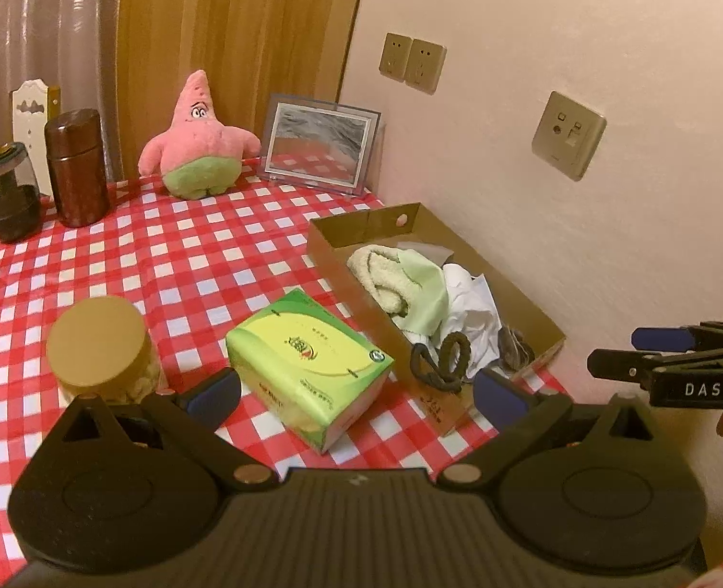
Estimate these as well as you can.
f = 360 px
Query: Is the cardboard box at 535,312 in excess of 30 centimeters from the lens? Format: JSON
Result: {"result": true}
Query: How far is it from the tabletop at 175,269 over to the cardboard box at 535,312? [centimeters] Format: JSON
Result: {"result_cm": 50.8}
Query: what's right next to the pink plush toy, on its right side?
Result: a picture frame
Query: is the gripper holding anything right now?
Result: no, nothing
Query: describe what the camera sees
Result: A black gripper is over a table with a red and white checked cloth, holding an open cardboard box of cloths, a green and yellow box, a container with a gold lid, a pink plush toy and a picture frame, beside a wall with outlets.
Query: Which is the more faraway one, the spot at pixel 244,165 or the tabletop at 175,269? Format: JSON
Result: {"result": "spot at pixel 244,165"}
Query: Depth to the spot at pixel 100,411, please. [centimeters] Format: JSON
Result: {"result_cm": 7.1}
